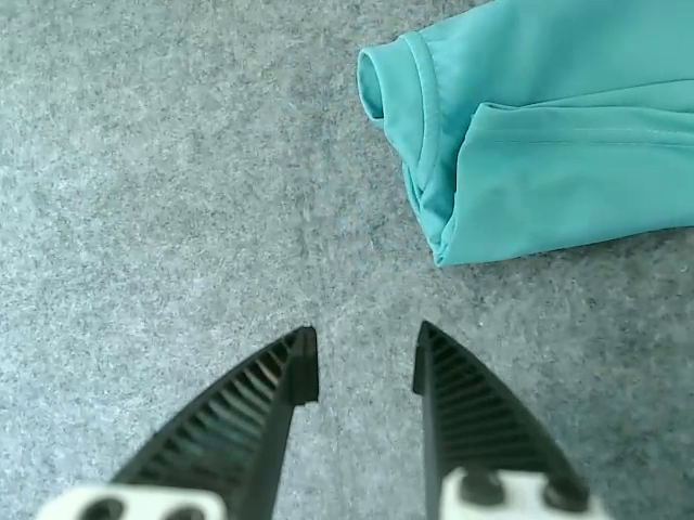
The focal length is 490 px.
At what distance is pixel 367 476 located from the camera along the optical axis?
26.2 cm

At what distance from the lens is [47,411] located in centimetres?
30.4

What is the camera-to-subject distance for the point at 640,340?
235mm

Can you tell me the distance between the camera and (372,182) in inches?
10.29

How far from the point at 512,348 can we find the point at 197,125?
21.1 cm

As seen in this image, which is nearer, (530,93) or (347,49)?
(530,93)

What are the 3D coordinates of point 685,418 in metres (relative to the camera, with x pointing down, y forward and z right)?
(0.075, 0.231, 0.161)

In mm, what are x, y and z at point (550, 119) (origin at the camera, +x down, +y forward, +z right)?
(-66, 229, 95)

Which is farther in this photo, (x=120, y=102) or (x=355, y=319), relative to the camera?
(x=120, y=102)

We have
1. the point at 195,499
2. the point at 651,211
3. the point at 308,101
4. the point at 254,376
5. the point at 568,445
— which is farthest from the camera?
the point at 308,101

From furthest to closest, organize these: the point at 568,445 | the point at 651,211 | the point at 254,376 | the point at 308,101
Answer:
the point at 308,101
the point at 568,445
the point at 651,211
the point at 254,376

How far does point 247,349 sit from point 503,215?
0.509 feet

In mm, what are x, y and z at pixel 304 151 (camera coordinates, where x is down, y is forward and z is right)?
(-61, 268, -23)

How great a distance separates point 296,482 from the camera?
10.66 inches

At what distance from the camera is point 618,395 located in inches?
9.35

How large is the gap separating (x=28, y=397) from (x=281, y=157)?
0.219 metres

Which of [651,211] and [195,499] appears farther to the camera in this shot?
[651,211]

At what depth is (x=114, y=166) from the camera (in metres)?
0.292

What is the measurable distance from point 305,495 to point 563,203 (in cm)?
20.3

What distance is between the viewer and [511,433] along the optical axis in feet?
0.301

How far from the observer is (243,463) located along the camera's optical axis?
8.5cm

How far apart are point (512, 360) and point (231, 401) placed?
18.3 centimetres

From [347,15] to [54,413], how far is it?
0.292m
